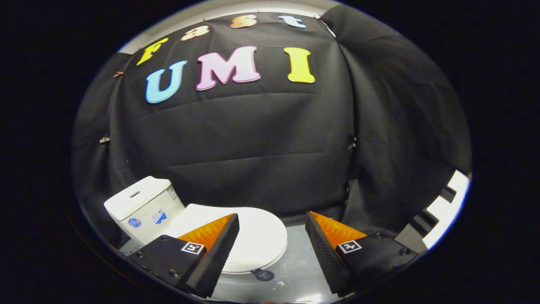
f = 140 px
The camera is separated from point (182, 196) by 698 mm.
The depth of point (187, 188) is 692 mm.
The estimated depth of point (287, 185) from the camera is 774 mm.
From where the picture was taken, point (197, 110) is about 606 mm away.
